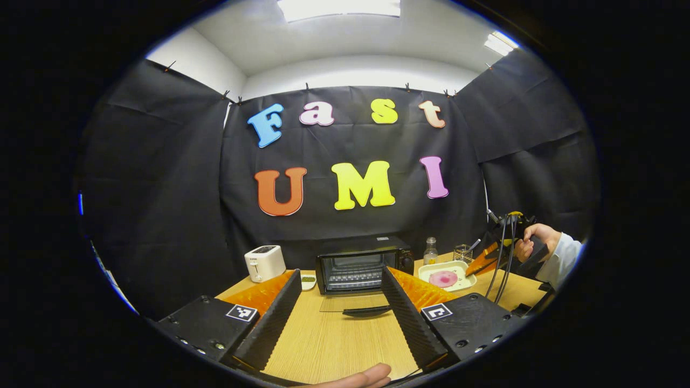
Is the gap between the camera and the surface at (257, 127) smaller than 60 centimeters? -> no
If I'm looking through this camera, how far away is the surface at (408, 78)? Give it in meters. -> 1.047 meters
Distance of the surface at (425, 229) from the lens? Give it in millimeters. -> 865 millimeters
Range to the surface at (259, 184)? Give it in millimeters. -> 887 millimeters
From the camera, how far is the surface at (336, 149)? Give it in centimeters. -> 94.2 centimeters
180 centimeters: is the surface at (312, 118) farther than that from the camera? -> no
